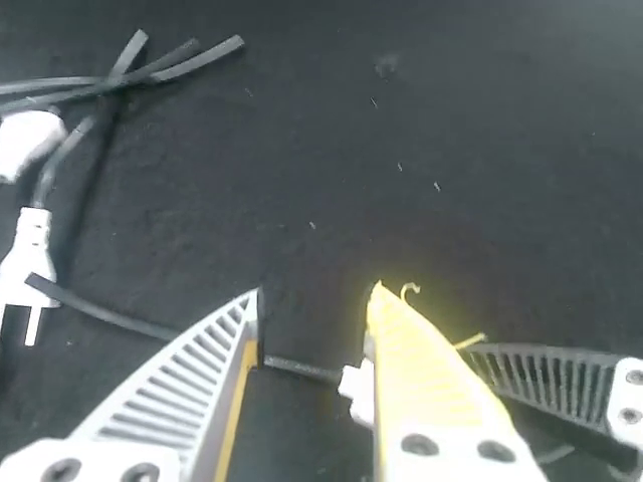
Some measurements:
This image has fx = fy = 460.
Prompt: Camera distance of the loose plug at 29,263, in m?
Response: 0.175 metres

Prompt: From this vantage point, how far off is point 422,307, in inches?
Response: 8.5 inches

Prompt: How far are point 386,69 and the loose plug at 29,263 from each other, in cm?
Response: 21.7 centimetres

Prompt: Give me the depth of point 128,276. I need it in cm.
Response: 19.6 centimetres

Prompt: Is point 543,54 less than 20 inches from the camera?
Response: Yep

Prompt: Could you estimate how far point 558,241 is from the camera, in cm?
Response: 24.8 centimetres

